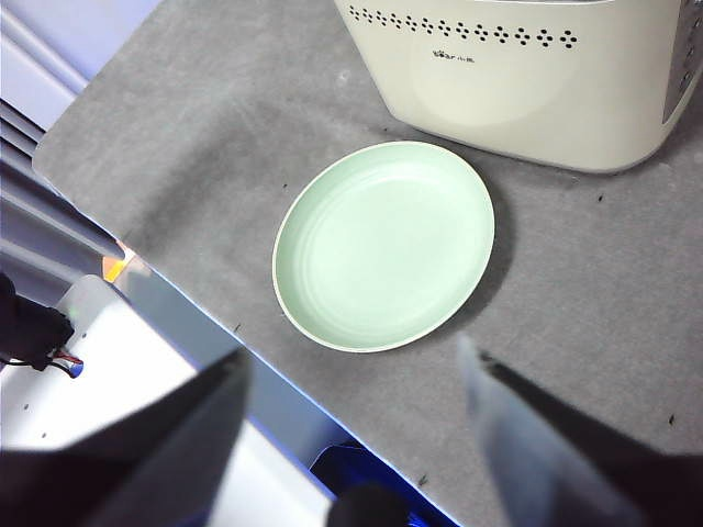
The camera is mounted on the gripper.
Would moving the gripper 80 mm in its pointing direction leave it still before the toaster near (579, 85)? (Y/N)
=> Y.
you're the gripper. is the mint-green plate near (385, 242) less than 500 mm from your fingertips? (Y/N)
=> Y.
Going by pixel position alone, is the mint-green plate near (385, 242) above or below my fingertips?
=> Above.
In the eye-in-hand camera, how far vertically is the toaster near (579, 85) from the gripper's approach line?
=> Up 63 mm.
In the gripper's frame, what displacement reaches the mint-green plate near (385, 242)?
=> Right 23 mm / down 69 mm / forward 297 mm.
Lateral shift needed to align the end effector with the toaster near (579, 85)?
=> Right 135 mm.
